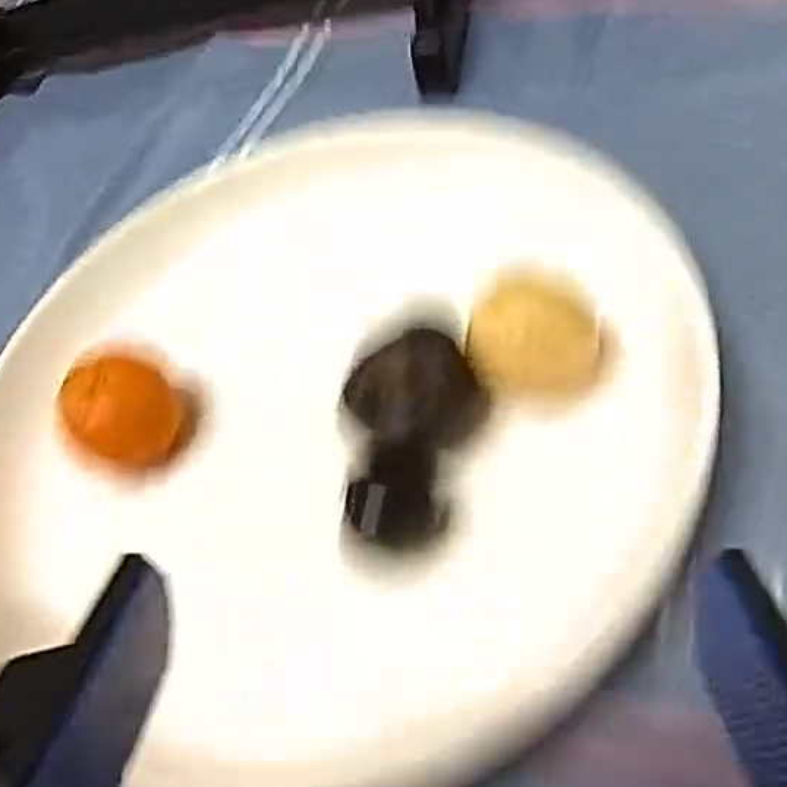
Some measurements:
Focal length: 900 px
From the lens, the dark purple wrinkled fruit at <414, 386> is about 26.4 centimeters away.
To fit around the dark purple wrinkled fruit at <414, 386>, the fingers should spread 3.6 centimeters.
